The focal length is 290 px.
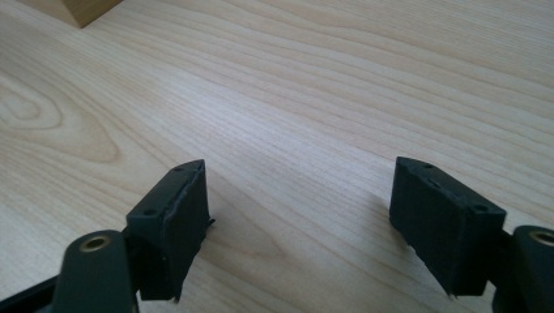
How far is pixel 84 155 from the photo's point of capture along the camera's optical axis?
12.0 cm

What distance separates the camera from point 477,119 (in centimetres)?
12.7

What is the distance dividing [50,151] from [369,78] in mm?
149

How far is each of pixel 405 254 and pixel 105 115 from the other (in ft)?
0.457

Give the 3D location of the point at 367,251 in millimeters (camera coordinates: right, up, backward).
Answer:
(32, -33, -99)

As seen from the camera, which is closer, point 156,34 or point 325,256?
point 325,256

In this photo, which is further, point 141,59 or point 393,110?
point 141,59

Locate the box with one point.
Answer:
(81, 11)

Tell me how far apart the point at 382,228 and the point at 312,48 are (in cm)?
9.9

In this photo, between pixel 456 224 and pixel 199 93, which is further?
pixel 199 93

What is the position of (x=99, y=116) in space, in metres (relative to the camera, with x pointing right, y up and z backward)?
(-0.082, 0.018, -0.131)

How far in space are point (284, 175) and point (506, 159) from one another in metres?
0.092

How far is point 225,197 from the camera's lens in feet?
0.360

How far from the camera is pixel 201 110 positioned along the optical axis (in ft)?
0.432

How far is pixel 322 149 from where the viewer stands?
4.72 inches

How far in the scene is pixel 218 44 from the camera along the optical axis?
155mm

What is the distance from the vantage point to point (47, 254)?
0.100m

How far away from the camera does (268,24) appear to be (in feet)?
0.535
